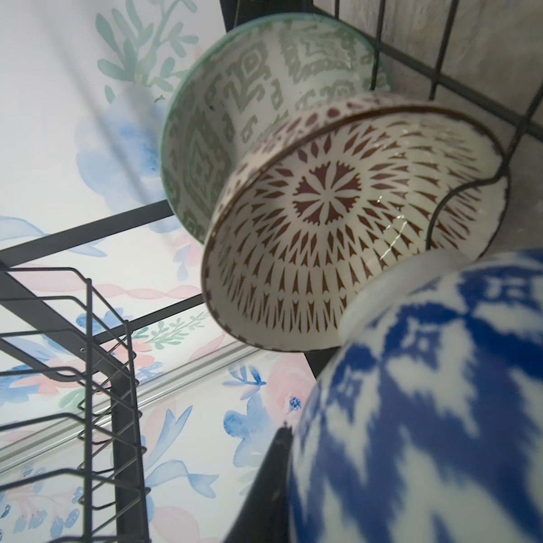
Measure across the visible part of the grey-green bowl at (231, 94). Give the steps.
True span ≈ 9.3 cm
Edge pixels: (163, 184), (340, 22)
Apparent span = √((340 − 163)² + (184 − 22)²) = 240 px
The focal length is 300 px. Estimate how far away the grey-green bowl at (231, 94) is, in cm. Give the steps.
Distance from the camera = focal length × true span / apparent span = 300 × 9.3 / 240 = 11.6 cm
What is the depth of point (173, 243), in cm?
40.2
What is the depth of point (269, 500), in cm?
6.5
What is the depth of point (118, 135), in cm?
29.1
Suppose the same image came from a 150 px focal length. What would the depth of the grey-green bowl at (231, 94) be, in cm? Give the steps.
Distance from the camera = focal length × true span / apparent span = 150 × 9.3 / 240 = 5.8 cm
